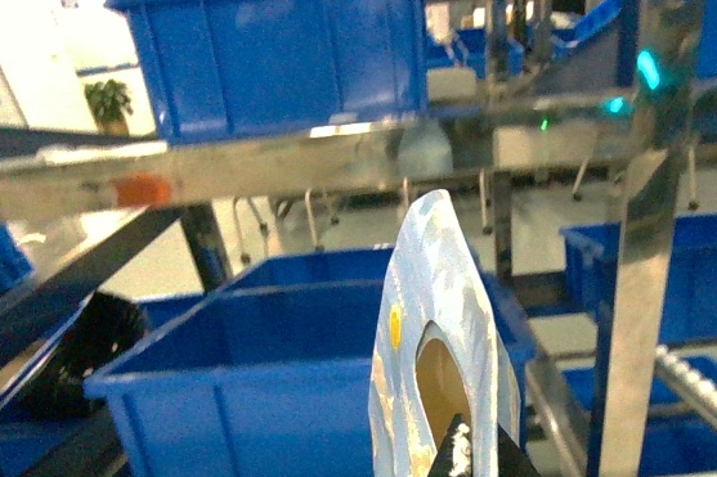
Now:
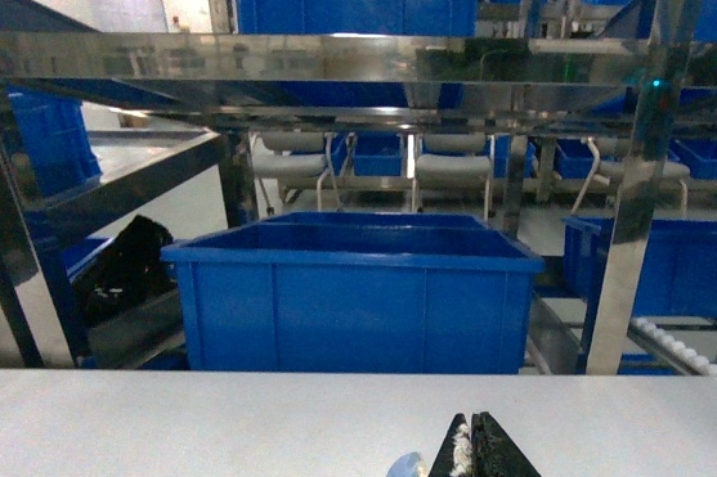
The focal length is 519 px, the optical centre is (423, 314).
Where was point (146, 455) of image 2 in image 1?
out of view
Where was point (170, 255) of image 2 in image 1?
[96, 389]
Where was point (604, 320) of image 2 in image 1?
[615, 423]
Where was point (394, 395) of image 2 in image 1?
out of view
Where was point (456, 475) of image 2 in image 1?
on the gripper
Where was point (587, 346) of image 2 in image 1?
[598, 448]
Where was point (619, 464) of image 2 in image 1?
out of view
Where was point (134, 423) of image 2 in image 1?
out of view
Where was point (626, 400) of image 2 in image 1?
out of view
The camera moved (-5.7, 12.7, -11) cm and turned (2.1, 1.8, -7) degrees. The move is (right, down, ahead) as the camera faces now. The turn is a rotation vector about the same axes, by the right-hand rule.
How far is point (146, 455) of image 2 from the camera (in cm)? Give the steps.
Match in image 1: out of view, so can't triangulate
Depth by eye ≈ 48.0 cm
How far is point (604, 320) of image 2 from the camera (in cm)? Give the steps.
Match in image 1: (615, 423)
Lens distortion: small
Corrected for the turn = (615, 423) rotated by (-2.1, -1.8, 7) degrees = (583, 463)
Disparity in y = 463 − 320 = 143 px
Pixels from centre = 463 − 314 = 149 px
Depth = (focal length × move down − pixels from centre × move ahead) / disparity = (519 × 12.7 − 149 × (-11)) / 143 = (6591.3 − (-1639)) / 143 = 8230.3 / 143 = 57.6 cm
